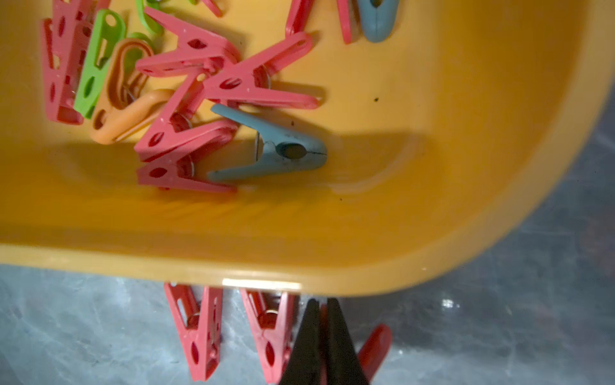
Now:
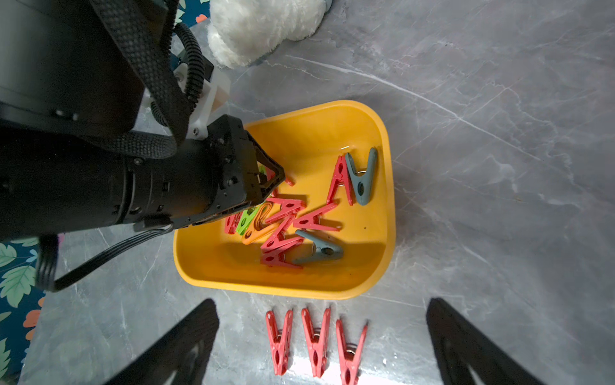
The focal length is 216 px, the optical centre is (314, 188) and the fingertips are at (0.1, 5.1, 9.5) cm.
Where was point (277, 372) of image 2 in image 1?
[197, 377]
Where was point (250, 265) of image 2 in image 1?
[123, 188]
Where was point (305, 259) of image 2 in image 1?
[240, 171]
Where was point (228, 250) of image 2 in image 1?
[72, 158]
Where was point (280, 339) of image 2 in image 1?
[198, 324]
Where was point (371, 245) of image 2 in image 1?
[389, 137]
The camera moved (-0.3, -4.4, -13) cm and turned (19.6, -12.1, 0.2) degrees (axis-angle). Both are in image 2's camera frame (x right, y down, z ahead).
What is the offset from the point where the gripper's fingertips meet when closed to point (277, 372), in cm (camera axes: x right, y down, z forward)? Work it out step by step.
Match in image 1: (197, 377)
Lens distortion: small
Corrected for the turn = (197, 377) rotated by (-19.6, 12.1, -0.2) degrees = (211, 532)
Parallax in y = 532 - 372 = 160 px
Pixels from centre = 532 - 188 = 344 px
Depth = (focal length * move down - pixels from centre * move ahead) / parallax = (216 * (-4.4) - 344 * (-13)) / 160 = (-950.4 - (-4472)) / 160 = 3521.6 / 160 = 22.0 cm
Right of the camera: about -3.9 cm
Down from the camera: about 17.6 cm
Offset = (right, down, depth) - fingertips = (-3.9, 17.6, 22.0) - (0.1, 5.1, 9.5) = (-4.0, 12.5, 12.5) cm
If I closed now, would that point be between the fingertips? no
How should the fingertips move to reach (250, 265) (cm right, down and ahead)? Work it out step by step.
Match in image 1: (123, 188)
Lens distortion: small
Corrected for the turn = (123, 188) rotated by (-19.6, 12.1, -0.2) degrees = (185, 260)
Parallax in x = 185 - 250 = -65 px
Pixels from centre = 185 - 314 = -129 px
Depth = (focal length * move right - pixels from centre * move ahead) / parallax = (216 * (-0.3) - (-129) * (-13)) / (-65) = (-64.8 - 1677) / (-65) = -1741.8 / (-65) = 26.8 cm
Right of the camera: about -7.9 cm
Down from the camera: about 9.0 cm
Offset = (right, down, depth) - fingertips = (-7.9, 9.0, 26.8) - (0.1, 5.1, 9.5) = (-8.0, 3.9, 17.3) cm
If I closed now, would that point be between the fingertips? no
